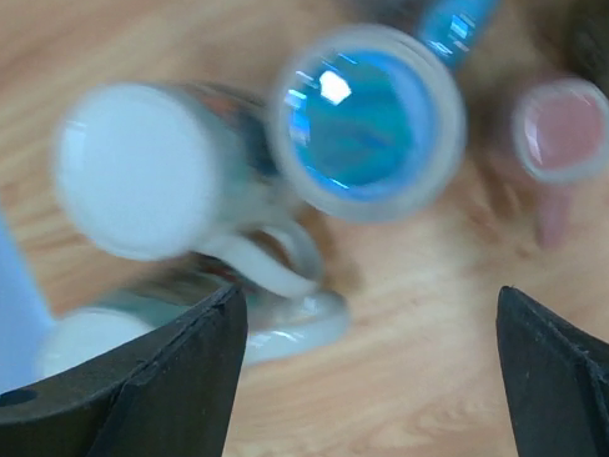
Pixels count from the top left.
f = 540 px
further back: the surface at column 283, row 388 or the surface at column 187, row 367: the surface at column 283, row 388
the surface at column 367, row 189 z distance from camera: 23 cm
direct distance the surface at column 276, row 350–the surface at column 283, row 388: 8 cm
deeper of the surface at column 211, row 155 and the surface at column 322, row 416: the surface at column 322, row 416
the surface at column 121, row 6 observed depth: 37 cm
